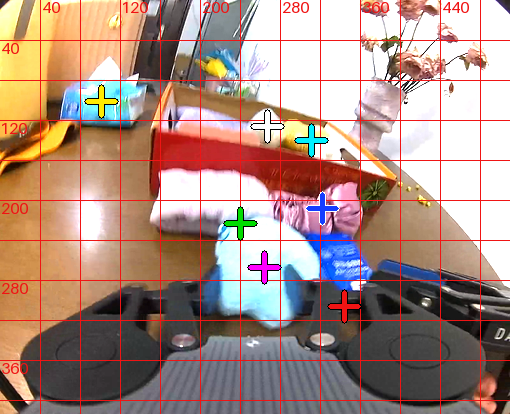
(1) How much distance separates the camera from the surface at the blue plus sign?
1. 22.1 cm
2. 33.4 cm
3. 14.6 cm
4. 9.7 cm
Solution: 1. 22.1 cm
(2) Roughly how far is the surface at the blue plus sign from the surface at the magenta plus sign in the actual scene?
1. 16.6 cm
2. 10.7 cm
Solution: 2. 10.7 cm
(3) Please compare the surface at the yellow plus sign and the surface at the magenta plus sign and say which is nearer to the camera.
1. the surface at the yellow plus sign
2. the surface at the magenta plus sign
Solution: 2. the surface at the magenta plus sign
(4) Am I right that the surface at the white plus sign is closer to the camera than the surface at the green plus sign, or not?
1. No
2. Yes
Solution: 1. No
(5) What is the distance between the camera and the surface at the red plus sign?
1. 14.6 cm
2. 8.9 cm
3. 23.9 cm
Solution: 2. 8.9 cm
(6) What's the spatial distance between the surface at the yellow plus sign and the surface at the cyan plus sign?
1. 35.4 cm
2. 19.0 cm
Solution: 1. 35.4 cm
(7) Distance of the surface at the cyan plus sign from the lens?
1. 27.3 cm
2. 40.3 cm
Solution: 2. 40.3 cm
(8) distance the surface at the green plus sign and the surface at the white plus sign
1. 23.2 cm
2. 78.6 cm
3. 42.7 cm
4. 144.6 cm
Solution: 1. 23.2 cm
